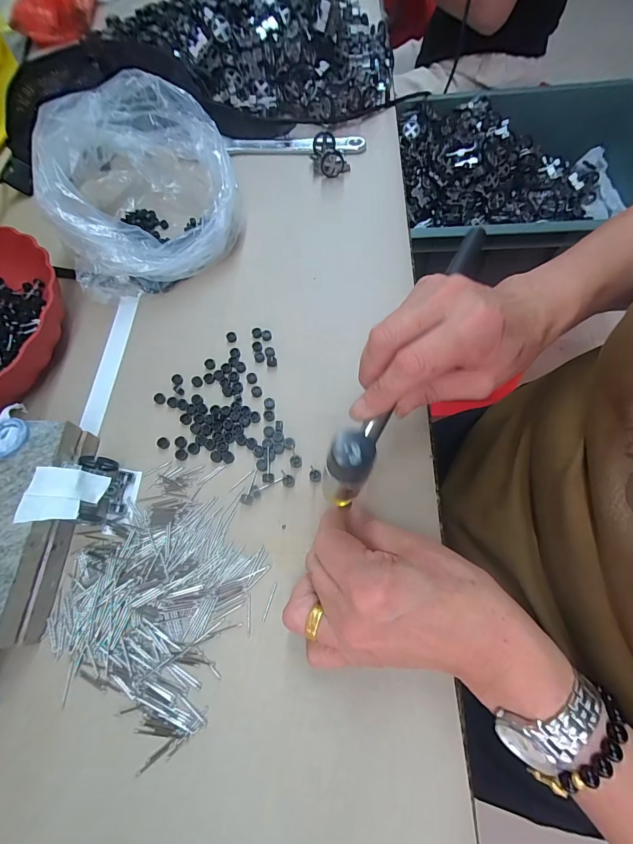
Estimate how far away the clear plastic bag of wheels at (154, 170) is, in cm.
36.8
